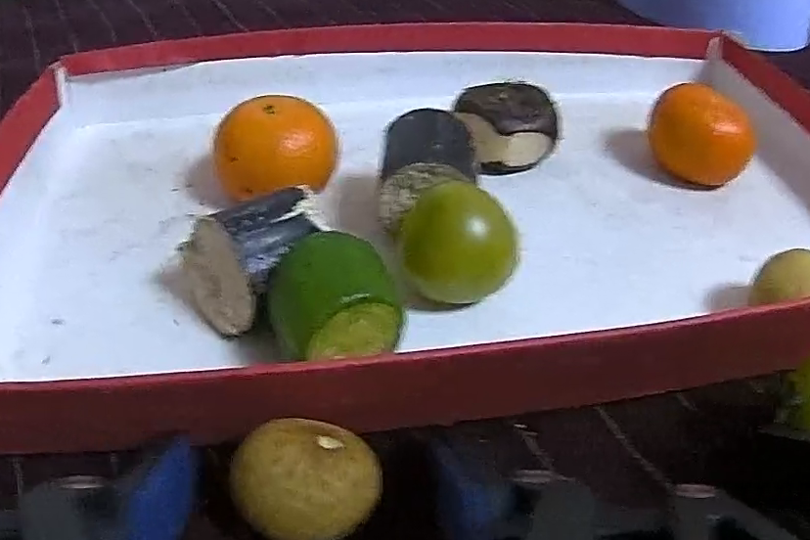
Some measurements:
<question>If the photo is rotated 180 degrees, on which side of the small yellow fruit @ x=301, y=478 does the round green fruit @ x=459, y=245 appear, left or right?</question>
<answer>left</answer>
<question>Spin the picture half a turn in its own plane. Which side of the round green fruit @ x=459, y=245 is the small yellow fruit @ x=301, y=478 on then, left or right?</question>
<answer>right</answer>
